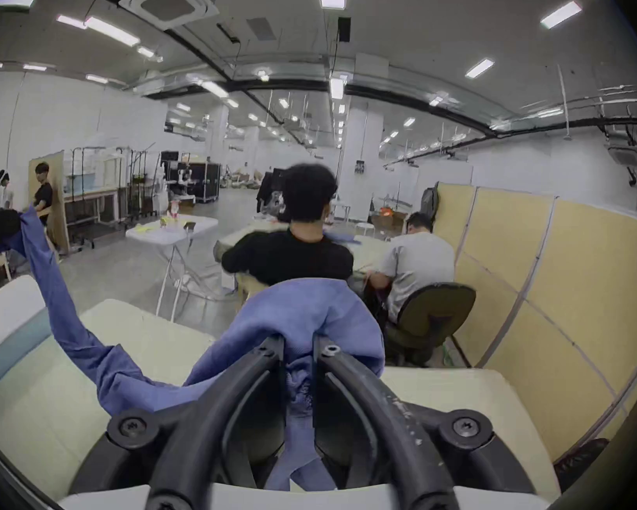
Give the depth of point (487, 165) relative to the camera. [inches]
220.2
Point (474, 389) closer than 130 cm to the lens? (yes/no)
yes
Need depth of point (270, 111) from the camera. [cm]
612.5
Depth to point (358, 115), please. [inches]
204.9
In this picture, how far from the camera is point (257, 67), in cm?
446.5
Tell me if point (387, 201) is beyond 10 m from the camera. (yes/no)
no
